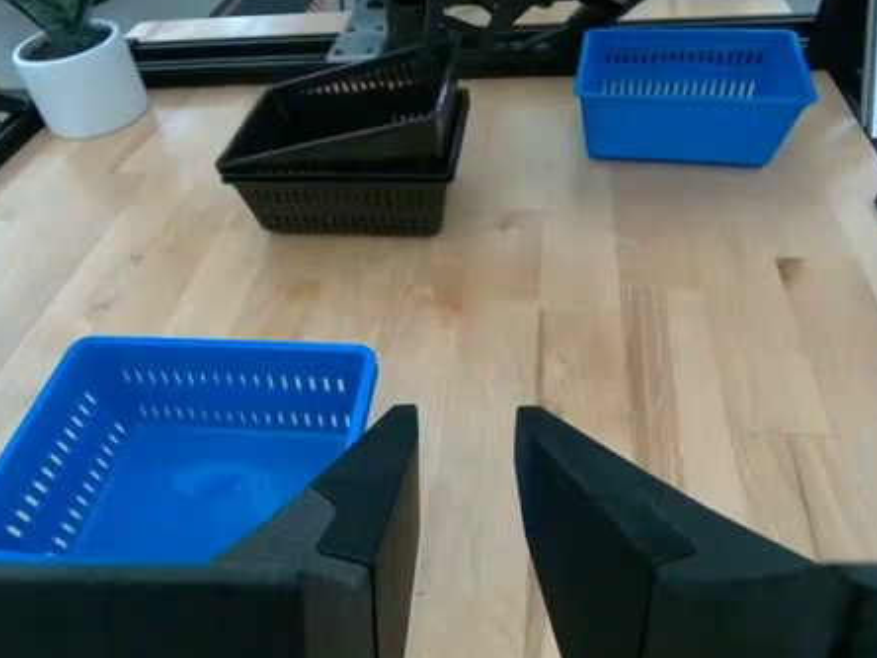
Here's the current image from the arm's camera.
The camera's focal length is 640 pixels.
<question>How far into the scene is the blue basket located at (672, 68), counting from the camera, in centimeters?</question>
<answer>I'd estimate 52.2 cm.</answer>
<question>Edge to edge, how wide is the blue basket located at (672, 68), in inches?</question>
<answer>That'd be about 6.0 in.</answer>
